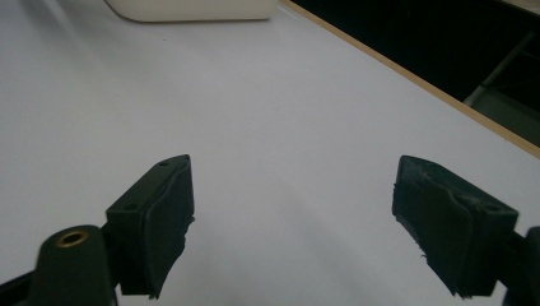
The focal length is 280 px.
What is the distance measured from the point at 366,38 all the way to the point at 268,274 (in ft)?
5.225

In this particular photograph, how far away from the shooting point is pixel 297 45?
40.4 cm

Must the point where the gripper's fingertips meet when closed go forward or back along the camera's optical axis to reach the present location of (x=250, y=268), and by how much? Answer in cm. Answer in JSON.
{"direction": "forward", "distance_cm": 4.1}

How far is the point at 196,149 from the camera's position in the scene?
207mm

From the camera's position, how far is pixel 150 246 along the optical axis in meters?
0.065

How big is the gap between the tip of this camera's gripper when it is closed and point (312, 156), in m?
0.126

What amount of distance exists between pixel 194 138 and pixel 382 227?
0.155 m

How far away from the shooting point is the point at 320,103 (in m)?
0.300

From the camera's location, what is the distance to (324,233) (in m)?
0.182

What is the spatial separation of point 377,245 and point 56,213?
194 millimetres

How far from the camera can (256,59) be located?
0.338 metres

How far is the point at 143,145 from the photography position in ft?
0.646

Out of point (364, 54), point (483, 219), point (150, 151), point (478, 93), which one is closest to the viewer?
point (483, 219)

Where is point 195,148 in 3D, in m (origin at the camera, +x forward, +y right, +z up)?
(0.207, -0.055, 0.003)

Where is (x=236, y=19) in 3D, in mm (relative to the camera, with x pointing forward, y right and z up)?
(410, -49, 197)

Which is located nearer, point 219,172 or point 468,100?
point 219,172

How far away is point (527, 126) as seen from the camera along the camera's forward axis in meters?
1.366

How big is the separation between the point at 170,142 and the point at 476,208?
18.8 centimetres

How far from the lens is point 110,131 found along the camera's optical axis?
19.8 centimetres

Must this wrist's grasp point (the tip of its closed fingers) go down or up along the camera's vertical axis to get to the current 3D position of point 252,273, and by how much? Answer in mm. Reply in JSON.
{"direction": "down", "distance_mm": 60}

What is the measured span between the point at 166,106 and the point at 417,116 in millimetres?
287

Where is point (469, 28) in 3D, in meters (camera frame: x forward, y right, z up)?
(1.367, 0.994, 0.617)

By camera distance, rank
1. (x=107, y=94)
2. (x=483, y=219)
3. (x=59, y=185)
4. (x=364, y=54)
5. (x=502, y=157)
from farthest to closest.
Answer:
(x=364, y=54)
(x=502, y=157)
(x=107, y=94)
(x=59, y=185)
(x=483, y=219)

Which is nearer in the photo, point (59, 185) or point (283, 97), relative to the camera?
point (59, 185)

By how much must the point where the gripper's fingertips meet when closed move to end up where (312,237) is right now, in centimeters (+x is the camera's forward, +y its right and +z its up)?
(6.6, 1.9, -4.8)

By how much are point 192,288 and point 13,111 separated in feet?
0.577

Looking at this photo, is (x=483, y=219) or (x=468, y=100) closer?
(x=483, y=219)
